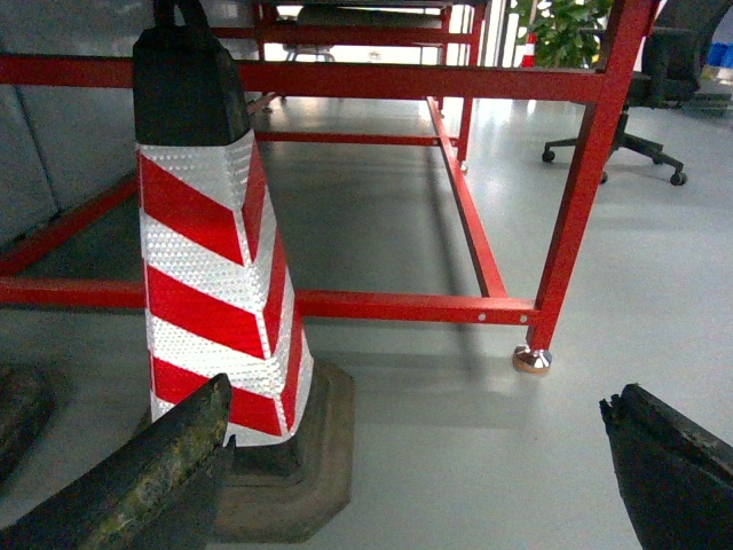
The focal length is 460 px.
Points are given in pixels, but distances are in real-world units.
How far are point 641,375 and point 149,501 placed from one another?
41.69 inches

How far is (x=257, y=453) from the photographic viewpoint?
660 mm

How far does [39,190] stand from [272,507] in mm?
1213

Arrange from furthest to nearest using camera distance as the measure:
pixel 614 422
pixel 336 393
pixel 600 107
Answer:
1. pixel 336 393
2. pixel 600 107
3. pixel 614 422

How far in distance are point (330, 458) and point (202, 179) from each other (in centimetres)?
46.2

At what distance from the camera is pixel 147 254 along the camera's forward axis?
0.530 m

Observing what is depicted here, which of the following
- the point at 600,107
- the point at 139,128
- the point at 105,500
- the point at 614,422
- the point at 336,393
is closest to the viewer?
the point at 105,500

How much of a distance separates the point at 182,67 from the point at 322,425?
1.840 feet

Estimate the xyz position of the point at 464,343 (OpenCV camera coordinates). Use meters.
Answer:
(0.200, 0.132, 1.036)

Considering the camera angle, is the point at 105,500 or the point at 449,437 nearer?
the point at 105,500

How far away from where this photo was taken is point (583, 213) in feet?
2.454

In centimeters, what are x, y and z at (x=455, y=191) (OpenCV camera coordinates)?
(26.0, -30.1, 149.8)

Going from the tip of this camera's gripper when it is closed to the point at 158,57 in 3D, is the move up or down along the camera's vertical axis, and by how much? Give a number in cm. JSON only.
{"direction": "up", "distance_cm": 23.3}

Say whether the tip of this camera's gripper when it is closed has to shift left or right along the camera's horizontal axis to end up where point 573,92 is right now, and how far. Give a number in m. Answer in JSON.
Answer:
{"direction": "right", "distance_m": 0.261}

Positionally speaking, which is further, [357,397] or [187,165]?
[357,397]

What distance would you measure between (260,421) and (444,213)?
1.256 metres

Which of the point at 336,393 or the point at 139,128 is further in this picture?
the point at 336,393

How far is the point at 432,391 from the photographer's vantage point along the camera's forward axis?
906 mm

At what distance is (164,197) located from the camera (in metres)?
0.498

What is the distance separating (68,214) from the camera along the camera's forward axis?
1.433m

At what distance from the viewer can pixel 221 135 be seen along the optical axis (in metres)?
0.472

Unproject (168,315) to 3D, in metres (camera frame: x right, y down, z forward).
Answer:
(-0.250, 0.038, 0.557)

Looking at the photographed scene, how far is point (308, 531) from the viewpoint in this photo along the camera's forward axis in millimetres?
637

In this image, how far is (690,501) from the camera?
76mm

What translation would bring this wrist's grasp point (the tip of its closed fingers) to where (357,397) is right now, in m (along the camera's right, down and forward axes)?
(-0.043, 0.194, 0.787)

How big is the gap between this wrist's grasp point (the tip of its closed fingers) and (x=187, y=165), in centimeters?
46.2

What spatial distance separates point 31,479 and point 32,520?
2.763ft
